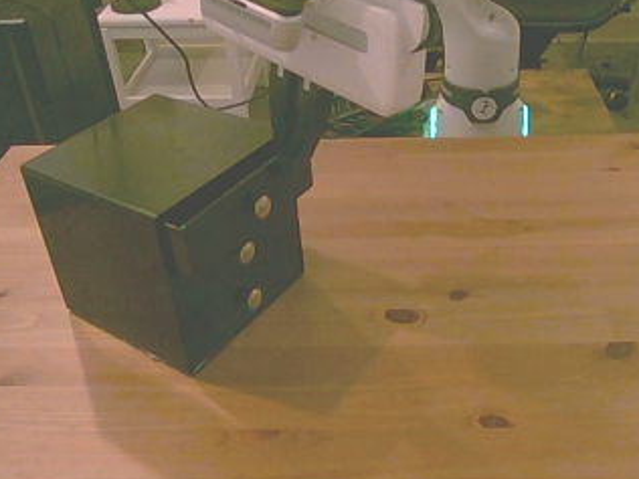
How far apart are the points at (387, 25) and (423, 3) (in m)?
0.027
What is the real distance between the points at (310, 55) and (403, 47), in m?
0.081
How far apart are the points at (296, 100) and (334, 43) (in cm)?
7.1
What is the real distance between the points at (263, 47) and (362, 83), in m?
0.097
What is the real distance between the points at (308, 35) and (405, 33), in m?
0.082
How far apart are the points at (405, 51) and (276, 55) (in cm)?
11.7
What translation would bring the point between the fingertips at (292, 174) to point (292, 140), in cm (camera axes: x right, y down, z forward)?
0.3, -2.6, -3.0
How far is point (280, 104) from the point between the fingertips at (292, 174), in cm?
6.5
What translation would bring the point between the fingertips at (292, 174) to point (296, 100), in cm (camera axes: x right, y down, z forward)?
0.8, -5.6, -4.9
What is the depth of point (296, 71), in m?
0.593
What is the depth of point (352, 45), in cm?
54.0
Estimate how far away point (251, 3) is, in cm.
58.8
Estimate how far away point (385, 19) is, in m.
0.513
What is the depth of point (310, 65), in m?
0.570
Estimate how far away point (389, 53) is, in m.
0.520
